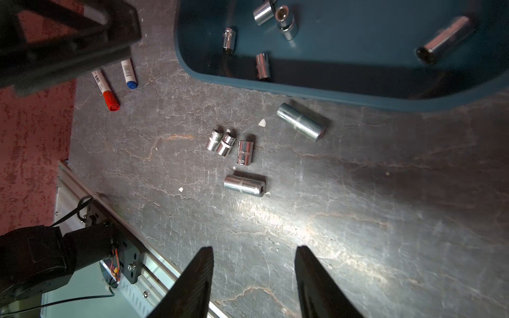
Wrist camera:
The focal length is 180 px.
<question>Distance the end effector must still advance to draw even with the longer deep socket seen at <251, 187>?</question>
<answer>~10.0 cm</answer>
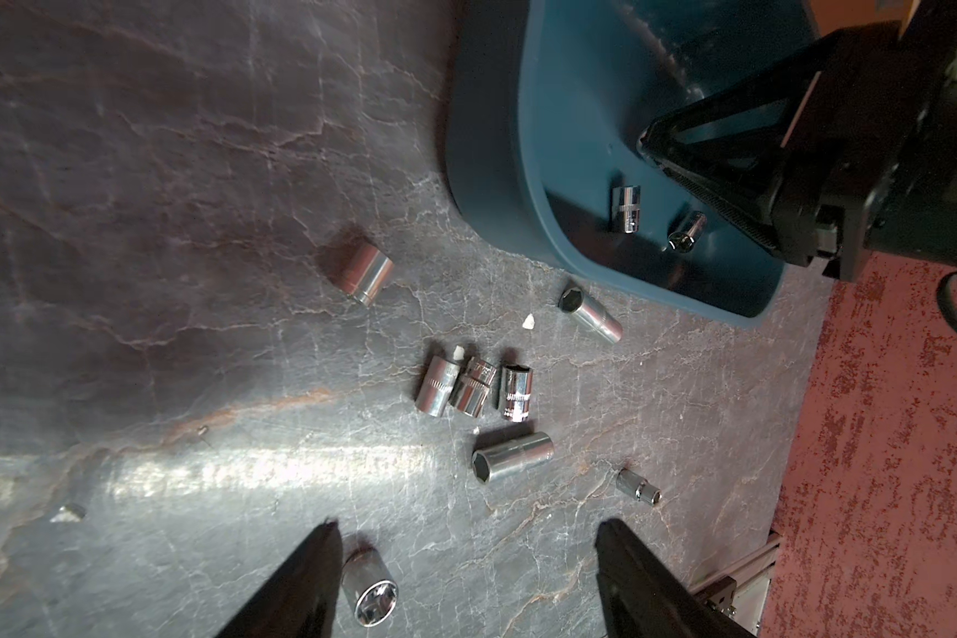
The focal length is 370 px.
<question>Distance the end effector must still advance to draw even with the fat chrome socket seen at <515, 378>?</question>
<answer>~9.9 cm</answer>
